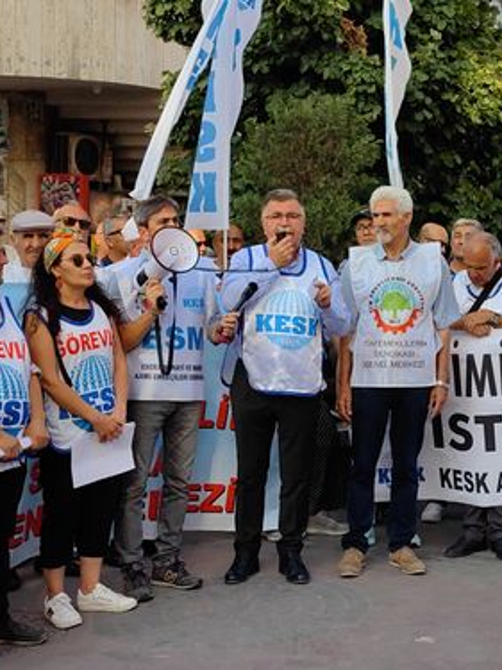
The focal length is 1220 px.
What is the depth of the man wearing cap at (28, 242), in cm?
626.2
